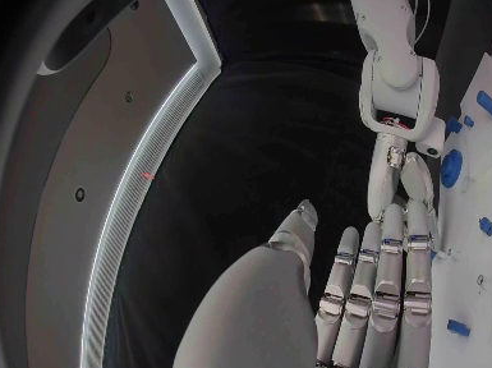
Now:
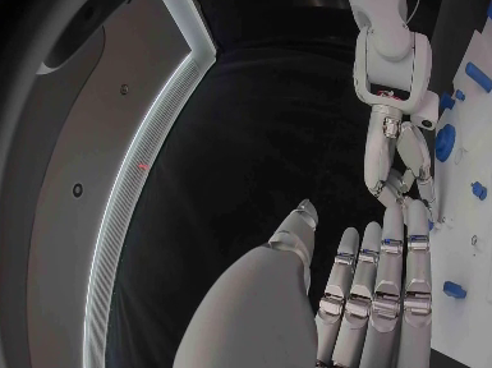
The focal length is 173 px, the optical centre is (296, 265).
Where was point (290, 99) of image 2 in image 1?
[294, 114]
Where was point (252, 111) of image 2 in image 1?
[256, 125]
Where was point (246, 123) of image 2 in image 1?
[249, 137]
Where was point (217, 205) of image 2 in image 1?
[219, 218]
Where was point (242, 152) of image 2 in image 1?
[245, 167]
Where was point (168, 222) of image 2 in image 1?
[169, 233]
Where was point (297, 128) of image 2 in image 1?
[300, 144]
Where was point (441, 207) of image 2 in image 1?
[445, 236]
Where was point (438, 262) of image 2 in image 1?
[442, 294]
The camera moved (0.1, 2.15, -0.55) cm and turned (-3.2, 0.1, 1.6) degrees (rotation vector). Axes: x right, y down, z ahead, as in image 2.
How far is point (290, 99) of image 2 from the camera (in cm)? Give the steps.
Same point in image 1: (294, 114)
Lens distortion: too large to triangulate
Estimated depth ≈ 74.9 cm
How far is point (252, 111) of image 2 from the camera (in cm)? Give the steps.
Same point in image 1: (256, 125)
Lens distortion: too large to triangulate
Estimated depth ≈ 79.0 cm
